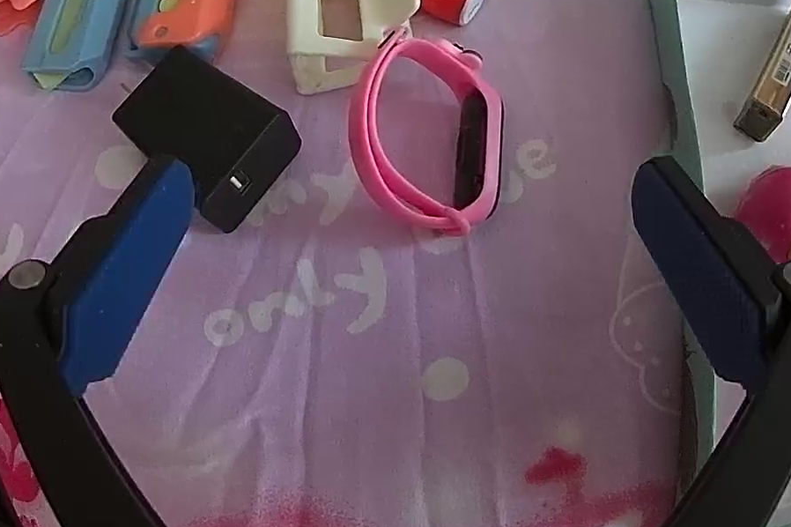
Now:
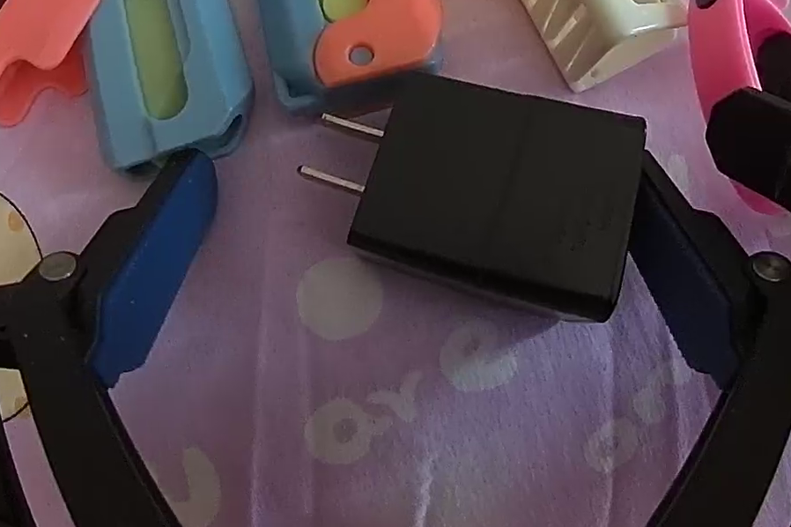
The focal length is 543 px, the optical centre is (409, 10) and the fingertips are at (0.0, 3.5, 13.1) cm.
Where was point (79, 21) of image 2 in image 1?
out of view
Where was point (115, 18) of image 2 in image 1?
out of view
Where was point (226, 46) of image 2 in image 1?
[102, 24]
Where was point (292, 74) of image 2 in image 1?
[131, 37]
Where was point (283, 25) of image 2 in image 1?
[137, 11]
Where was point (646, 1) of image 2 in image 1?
[341, 37]
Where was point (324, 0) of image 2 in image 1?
[161, 1]
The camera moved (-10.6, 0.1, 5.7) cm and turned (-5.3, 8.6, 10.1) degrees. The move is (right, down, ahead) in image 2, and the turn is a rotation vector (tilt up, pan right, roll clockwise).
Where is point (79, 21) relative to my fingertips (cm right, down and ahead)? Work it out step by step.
Same point in image 1: out of view, so can't triangulate
Estimated depth: about 11.1 cm
Right of the camera: about -7.8 cm
Down from the camera: about 0.3 cm
From the fingertips = (right, down, depth) - fingertips = (-7.8, 0.3, 11.1) - (0.0, 3.5, 13.1) = (-7.8, -3.2, -2.0) cm
Would closing now pinch that exact spot? no
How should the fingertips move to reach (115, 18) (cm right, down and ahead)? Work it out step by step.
Same point in image 1: out of view, so can't triangulate
Estimated depth: about 11.3 cm
Right of the camera: about -6.8 cm
Down from the camera: about 0.2 cm
From the fingertips = (right, down, depth) - fingertips = (-6.8, 0.2, 11.3) - (0.0, 3.5, 13.1) = (-6.8, -3.3, -1.8) cm
Would closing now pinch that exact spot? no
